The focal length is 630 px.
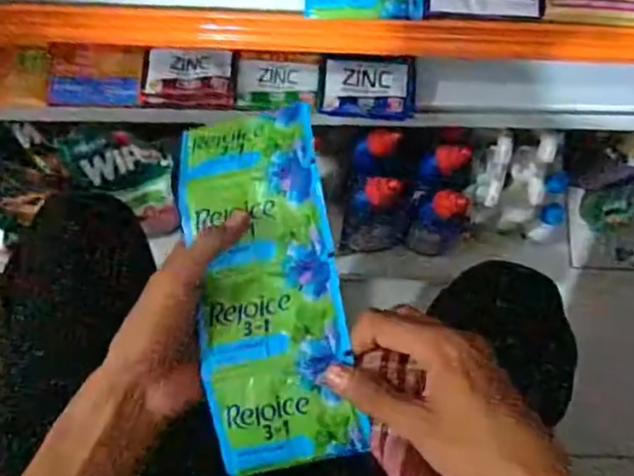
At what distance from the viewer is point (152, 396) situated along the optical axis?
380mm

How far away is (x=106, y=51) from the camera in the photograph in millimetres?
656

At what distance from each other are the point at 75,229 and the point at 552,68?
600mm

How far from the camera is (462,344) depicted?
1.168ft

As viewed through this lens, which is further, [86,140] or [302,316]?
[86,140]

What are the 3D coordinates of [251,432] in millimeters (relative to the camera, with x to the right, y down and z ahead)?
(-40, 119, 385)

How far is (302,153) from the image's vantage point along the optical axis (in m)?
0.420

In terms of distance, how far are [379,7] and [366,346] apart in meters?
0.283

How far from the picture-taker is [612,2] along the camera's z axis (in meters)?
0.515

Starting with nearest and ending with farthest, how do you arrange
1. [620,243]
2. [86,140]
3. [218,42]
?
[218,42]
[86,140]
[620,243]

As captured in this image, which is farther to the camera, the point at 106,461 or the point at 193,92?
the point at 193,92

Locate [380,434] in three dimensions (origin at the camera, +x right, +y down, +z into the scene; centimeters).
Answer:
(3.7, 11.4, 36.5)

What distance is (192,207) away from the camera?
417mm

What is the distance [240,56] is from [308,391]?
39.6cm

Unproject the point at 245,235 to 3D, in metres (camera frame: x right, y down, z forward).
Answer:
(-0.046, -0.002, 0.409)

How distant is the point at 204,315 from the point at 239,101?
1.037 ft

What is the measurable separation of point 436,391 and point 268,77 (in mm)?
404

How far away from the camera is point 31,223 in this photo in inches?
31.00

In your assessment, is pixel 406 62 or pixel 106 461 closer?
pixel 106 461

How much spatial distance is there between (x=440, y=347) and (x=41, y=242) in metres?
0.611

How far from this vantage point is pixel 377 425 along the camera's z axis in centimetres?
36.7

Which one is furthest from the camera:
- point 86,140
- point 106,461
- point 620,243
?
point 620,243

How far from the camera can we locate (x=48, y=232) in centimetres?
80.1
